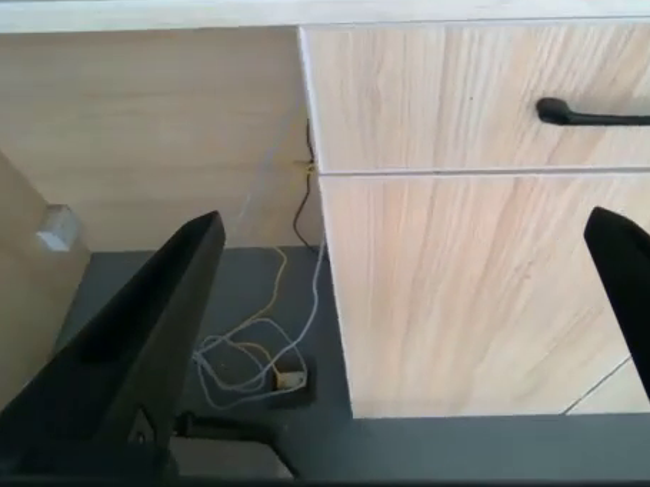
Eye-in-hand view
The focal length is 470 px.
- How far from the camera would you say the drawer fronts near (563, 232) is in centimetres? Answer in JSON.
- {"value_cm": 48.4}
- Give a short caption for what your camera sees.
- Gripper facing a wooden desk cabinet
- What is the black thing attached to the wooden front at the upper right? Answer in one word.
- Handle
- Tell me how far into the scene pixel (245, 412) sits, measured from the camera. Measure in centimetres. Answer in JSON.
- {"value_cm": 109.7}
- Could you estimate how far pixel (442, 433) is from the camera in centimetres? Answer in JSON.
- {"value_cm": 99.7}
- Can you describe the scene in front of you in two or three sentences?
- I see a light wood-grain desk with a drawer unit on the right, which has a black handle near the top. In the open space beside it, tangled white and yellow cables lie on a dark grey floor. The two black fingers of my gripper reach in from the left and right edges.
